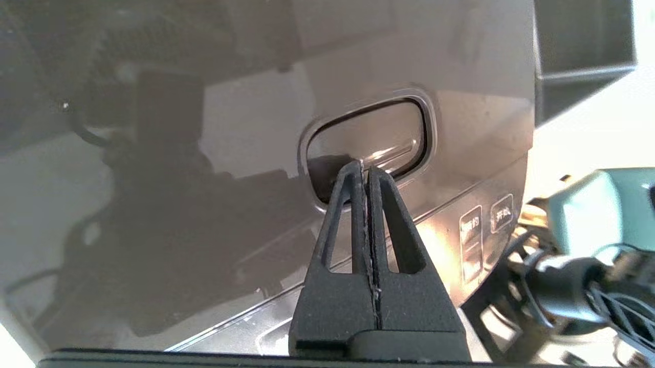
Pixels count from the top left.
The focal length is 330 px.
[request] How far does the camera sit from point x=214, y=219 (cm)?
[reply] Roughly 12.9 cm.
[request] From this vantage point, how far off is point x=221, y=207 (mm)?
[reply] Roughly 130 mm from the viewpoint.
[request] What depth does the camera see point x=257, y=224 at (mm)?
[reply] I'd estimate 139 mm.
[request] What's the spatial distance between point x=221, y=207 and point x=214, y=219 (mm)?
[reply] The distance is about 5 mm.
